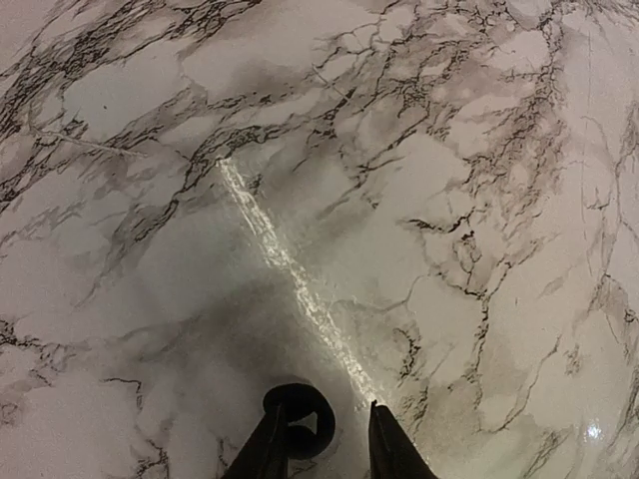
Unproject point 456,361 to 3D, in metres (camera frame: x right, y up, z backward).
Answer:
(0.051, -0.045, -0.120)

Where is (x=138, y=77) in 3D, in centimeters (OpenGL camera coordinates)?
(-8.0, 7.2, -11.6)

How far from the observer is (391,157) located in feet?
0.42

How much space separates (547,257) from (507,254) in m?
0.03

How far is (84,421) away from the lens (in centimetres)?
9.4

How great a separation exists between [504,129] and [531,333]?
96 mm

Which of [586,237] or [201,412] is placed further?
[586,237]

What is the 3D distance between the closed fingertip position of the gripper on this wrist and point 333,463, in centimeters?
3.0

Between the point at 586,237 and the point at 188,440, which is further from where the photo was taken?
the point at 586,237

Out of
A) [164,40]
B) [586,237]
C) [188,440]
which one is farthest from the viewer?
[586,237]

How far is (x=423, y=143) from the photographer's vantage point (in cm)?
13.1

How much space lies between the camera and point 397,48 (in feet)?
0.45

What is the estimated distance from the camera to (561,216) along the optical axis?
0.14 m

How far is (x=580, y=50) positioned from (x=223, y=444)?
1.046 feet

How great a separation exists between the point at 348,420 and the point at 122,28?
19.8cm

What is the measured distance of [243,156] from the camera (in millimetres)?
118

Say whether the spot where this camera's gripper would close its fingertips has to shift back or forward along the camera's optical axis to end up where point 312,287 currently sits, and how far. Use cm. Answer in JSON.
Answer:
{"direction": "forward", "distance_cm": 2.2}

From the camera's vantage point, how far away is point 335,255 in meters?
0.12

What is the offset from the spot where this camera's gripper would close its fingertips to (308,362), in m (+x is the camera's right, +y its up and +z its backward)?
(-0.007, 0.013, -0.018)

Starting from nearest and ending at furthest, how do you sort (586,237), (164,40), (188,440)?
(188,440) < (164,40) < (586,237)

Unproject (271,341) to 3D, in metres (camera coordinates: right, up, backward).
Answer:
(-0.019, -0.032, -0.111)

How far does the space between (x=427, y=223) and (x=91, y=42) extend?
0.18 meters

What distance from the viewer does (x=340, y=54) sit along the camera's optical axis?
0.433 feet

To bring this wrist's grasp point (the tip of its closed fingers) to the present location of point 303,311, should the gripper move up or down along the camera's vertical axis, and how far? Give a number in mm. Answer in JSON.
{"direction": "up", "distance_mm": 31}

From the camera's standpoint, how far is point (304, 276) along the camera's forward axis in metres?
0.12

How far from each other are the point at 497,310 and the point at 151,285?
134 mm

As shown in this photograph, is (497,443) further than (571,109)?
No
